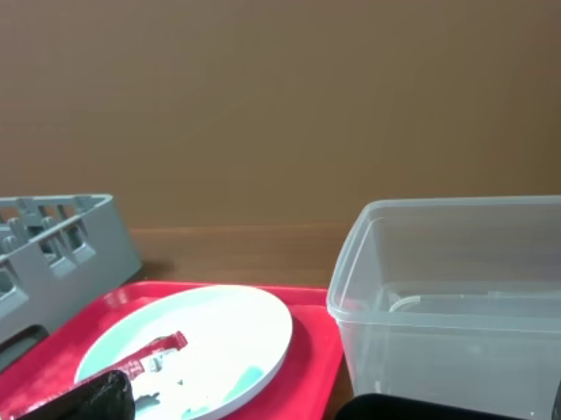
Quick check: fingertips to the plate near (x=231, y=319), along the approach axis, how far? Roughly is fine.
29 centimetres
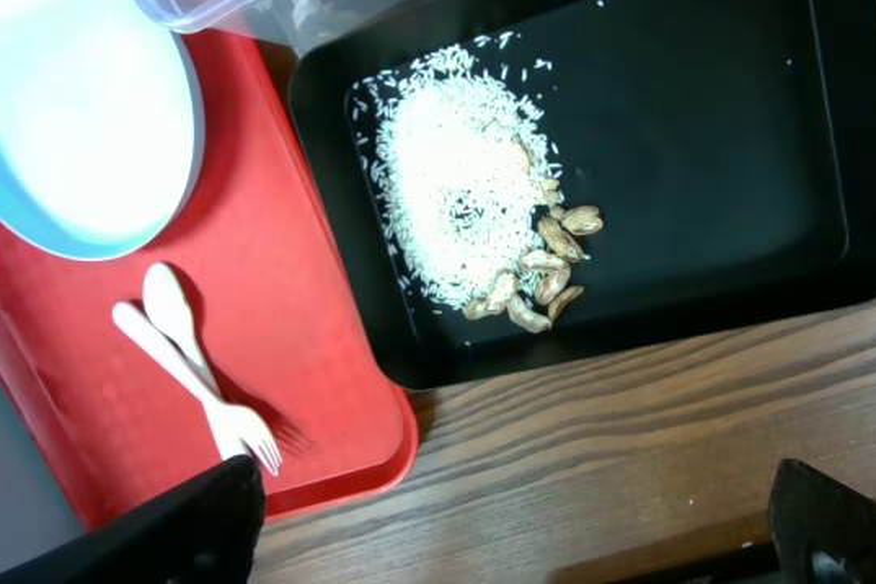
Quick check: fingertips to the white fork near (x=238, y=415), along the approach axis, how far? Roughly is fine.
21 centimetres
